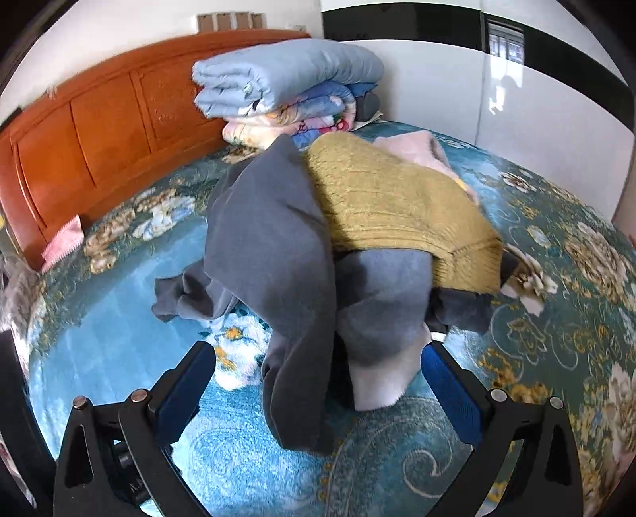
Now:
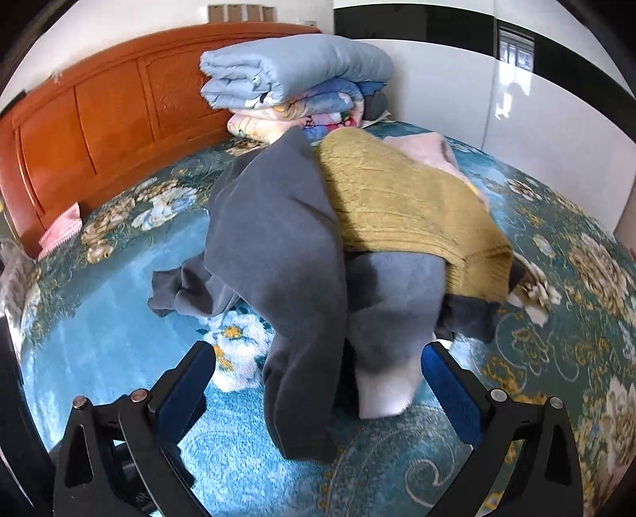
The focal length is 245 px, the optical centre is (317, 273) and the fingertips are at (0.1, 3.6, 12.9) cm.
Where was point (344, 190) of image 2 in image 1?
[332, 193]
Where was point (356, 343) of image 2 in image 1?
[347, 337]
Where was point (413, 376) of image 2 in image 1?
[406, 367]
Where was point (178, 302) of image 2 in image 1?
[181, 307]
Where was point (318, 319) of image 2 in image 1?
[310, 317]
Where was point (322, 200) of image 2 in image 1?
[311, 204]
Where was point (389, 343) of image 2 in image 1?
[381, 336]
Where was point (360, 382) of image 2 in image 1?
[354, 375]
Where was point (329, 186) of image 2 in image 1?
[317, 190]
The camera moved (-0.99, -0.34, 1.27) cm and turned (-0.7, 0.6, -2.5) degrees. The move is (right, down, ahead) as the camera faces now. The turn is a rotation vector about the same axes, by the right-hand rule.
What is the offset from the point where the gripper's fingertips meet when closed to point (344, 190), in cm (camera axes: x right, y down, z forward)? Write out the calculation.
In image 1: (332, 193)
Lens distortion: small
Corrected for the turn = (332, 193) rotated by (0.7, -0.6, 2.5) degrees = (333, 190)
Disparity in x = 333 - 344 = -11 px
Pixels from centre = 333 - 317 = 16 px
Depth = (focal length × move right - pixels from centre × move ahead) / disparity = (245 × (-0.99) - 16 × 1.27) / (-11) = (-242.55 - 20.32) / (-11) = -262.87 / (-11) = 23.9 cm
Right of the camera ≈ 2.8 cm
Down from the camera ≈ -8.5 cm
Offset = (right, down, depth) - fingertips = (2.8, -8.5, 23.9) - (0.1, 3.6, 12.9) = (2.7, -12.1, 11.0) cm
Would closing now pinch that exact spot? no
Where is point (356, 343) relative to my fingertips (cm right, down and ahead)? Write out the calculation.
In image 1: (347, 337)
Lens distortion: too large to triangulate
Depth by eye ≈ 18.9 cm
Right of the camera = (x - centre x) × depth / focal length = (356 - 317) × 18.9 / 245 = 3.0 cm
Down from the camera = (y - centre y) × depth / focal length = (343 - 273) × 18.9 / 245 = 5.4 cm
Offset = (right, down, depth) - fingertips = (3.0, 5.4, 18.9) - (0.1, 3.6, 12.9) = (2.9, 1.8, 6.0) cm
Would closing now pinch that exact spot? no
